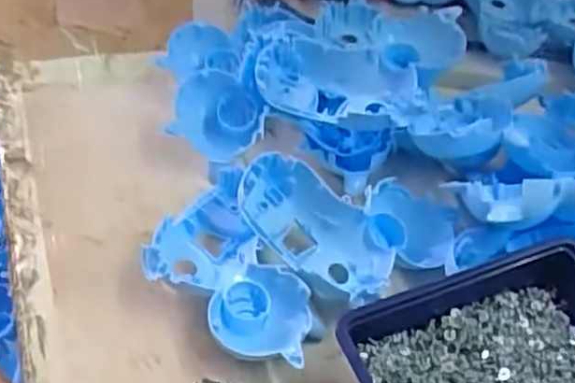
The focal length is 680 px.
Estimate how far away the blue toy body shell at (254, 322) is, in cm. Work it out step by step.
Edges: (207, 316), (314, 316)
Actual size ≈ 6.8 cm
Size in pixels = 314 − 207 = 107 px
Depth = focal length × actual size ÷ size in pixels = 680 × 6.8 ÷ 107 = 43.2 cm
